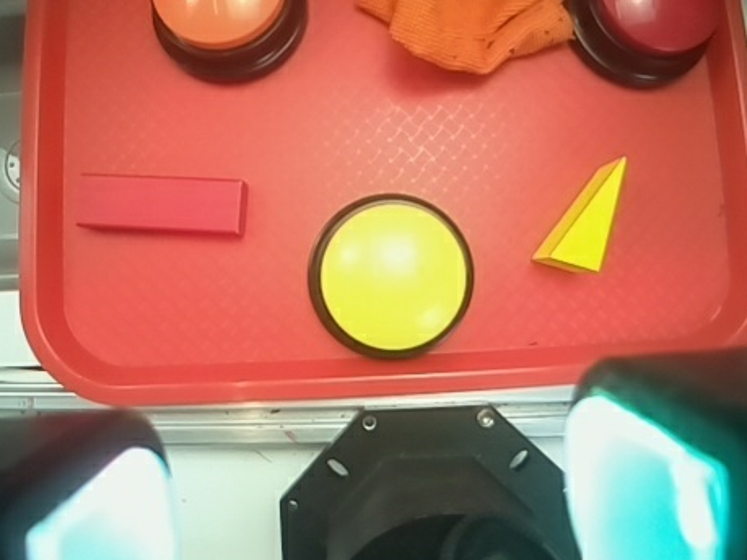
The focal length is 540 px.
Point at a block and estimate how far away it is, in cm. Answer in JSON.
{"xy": [161, 205], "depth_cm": 28.2}
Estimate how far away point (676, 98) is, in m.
0.297
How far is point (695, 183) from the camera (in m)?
0.295
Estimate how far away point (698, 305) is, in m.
0.292
